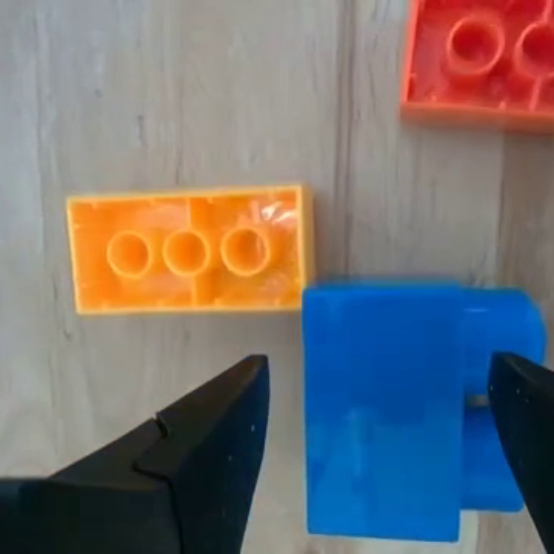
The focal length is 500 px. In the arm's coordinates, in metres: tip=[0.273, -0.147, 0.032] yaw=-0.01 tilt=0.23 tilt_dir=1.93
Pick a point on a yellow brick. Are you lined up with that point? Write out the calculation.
Yellow brick: pixel (186, 251)
Where the gripper would land: (376, 358)
Offset right in the image: about -0.050 m
Offset up in the image: about 0.024 m
Image right, in the arm's axes = (cos(yaw), sin(yaw)) = (cos(-0.01), sin(-0.01)) = (1.000, -0.010)
Image up, in the arm's axes = (-sin(yaw), cos(yaw)) = (0.010, 1.000)
Move = offset right * image right + offset up * image up = -0.050 * (1.000, -0.010) + 0.024 * (0.010, 1.000) = (-0.050, 0.025) m
Goal = tip + move = (0.273, -0.147) + (-0.050, 0.025) = (0.223, -0.122) m
Distance to move = sqrt((-0.050)^2 + 0.025^2) = 0.056 m
Lined up (within 0.02 m)? 0.056 >= 0.02, so no
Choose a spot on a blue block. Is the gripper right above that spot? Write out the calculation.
Blue block: pixel (396, 408)
Where the gripper would land: (376, 358)
Offset right in the image: about 0.005 m
Offset up in the image: about -0.012 m
Image right, in the arm's axes = (cos(yaw), sin(yaw)) = (cos(-0.01), sin(-0.01)) = (1.000, -0.010)
Image up, in the arm's axes = (-sin(yaw), cos(yaw)) = (0.010, 1.000)
Move = offset right * image right + offset up * image up = 0.005 * (1.000, -0.010) + (-0.012) * (0.010, 1.000) = (0.005, -0.012) m
Goal = tip + move = (0.273, -0.147) + (0.005, -0.012) = (0.278, -0.159) m
Distance to move = sqrt(0.005^2 + (-0.012)^2) = 0.013 m
Lined up (within 0.02 m)? 0.013 < 0.02, so yes
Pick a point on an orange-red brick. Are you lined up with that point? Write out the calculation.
Orange-red brick: pixel (545, 57)
Where the gripper would land: (376, 358)
Offset right in the image: about 0.038 m
Offset up in the image: about 0.069 m
Image right, in the arm's axes = (cos(yaw), sin(yaw)) = (cos(-0.01), sin(-0.01)) = (1.000, -0.010)
Image up, in the arm's axes = (-sin(yaw), cos(yaw)) = (0.010, 1.000)
Move = offset right * image right + offset up * image up = 0.038 * (1.000, -0.010) + 0.069 * (0.010, 1.000) = (0.039, 0.069) m
Goal = tip + move = (0.273, -0.147) + (0.039, 0.069) = (0.312, -0.078) m
Distance to move = sqrt(0.039^2 + 0.069^2) = 0.079 m
Lined up (within 0.02 m)? 0.079 >= 0.02, so no
